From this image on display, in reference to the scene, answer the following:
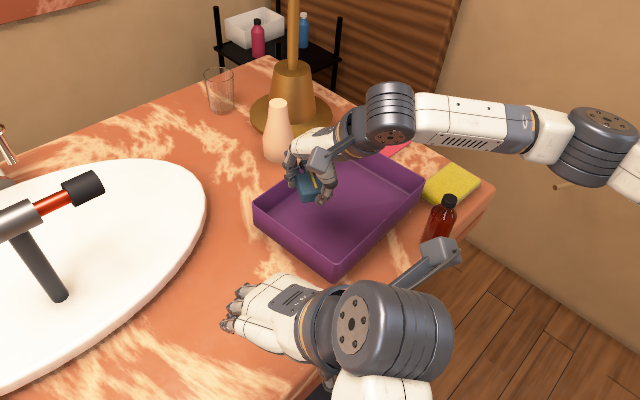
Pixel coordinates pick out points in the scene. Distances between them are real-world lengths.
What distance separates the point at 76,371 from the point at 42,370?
0.041 meters

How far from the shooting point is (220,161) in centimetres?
92.1

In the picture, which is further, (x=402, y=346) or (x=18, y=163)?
(x=18, y=163)

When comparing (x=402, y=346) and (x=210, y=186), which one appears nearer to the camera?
(x=402, y=346)

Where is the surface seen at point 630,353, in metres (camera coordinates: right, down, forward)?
(1.151, 0.569, 1.600)

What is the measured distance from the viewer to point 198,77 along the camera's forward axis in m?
1.975

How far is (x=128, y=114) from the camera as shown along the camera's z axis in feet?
3.324

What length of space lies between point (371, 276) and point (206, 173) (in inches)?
15.83

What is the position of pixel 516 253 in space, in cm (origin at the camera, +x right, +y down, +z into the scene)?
(80.5, 21.9, 176.9)

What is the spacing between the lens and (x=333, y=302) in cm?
30.3

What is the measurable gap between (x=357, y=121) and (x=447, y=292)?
53.74 inches

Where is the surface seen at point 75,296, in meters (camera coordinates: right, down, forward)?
(-0.364, 0.144, 0.643)

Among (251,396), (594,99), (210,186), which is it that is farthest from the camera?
(594,99)

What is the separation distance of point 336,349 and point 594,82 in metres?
1.338

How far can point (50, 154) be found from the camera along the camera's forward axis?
90.1 cm

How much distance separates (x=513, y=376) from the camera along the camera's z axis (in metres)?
1.511

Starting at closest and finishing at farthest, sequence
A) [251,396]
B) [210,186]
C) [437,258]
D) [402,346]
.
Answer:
1. [402,346]
2. [437,258]
3. [251,396]
4. [210,186]

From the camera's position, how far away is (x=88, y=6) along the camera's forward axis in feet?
4.852

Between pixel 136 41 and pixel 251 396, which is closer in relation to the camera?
pixel 251 396

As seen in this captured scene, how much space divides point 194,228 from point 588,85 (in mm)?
1204

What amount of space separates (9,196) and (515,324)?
1646mm

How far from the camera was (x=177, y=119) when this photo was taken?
39.85 inches

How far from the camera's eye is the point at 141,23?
1.645 metres
